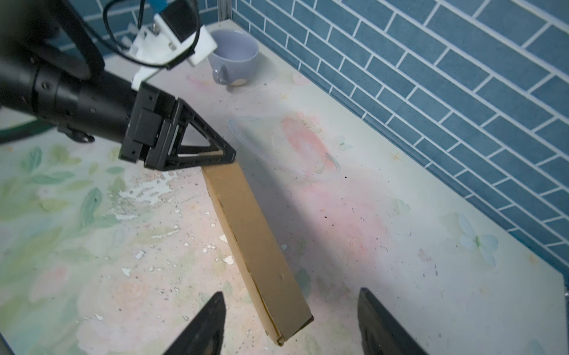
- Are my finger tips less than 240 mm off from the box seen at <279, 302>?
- Yes.
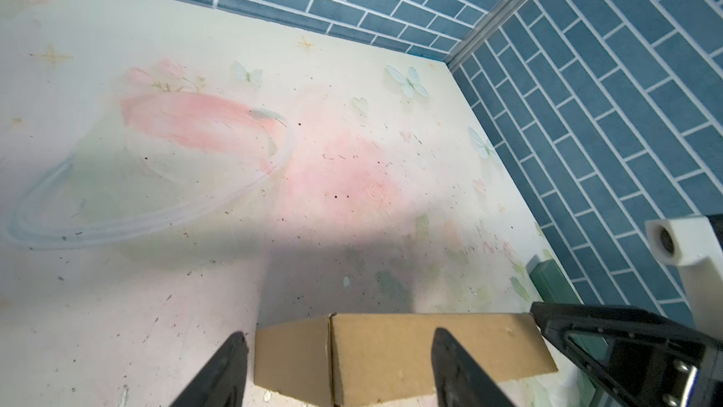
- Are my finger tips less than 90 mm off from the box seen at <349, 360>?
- Yes.
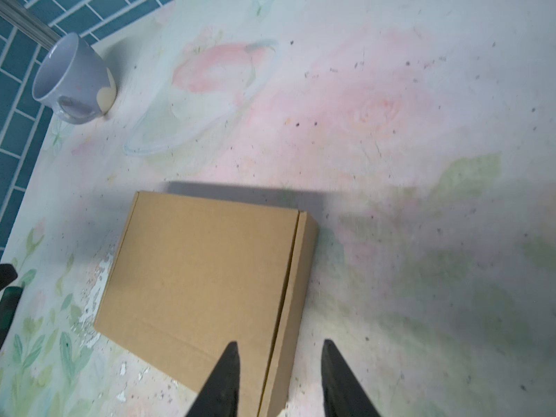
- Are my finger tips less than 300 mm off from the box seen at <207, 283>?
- Yes.
